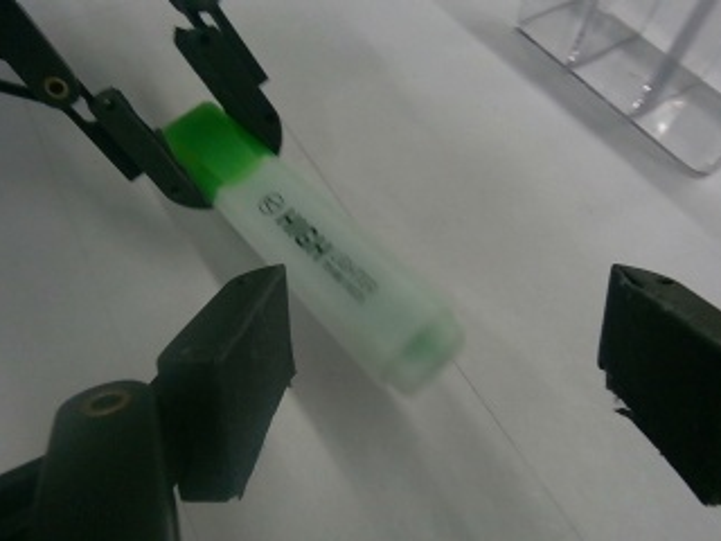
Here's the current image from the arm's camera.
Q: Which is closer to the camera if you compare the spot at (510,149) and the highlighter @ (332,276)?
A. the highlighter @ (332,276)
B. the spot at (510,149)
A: A. the highlighter @ (332,276)
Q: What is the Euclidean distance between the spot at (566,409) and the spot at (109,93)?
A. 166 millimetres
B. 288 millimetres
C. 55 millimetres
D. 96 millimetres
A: A. 166 millimetres
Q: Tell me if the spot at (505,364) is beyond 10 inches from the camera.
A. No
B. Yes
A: A. No
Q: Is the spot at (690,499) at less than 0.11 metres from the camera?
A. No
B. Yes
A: A. No
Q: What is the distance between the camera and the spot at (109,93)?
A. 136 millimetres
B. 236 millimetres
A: A. 136 millimetres
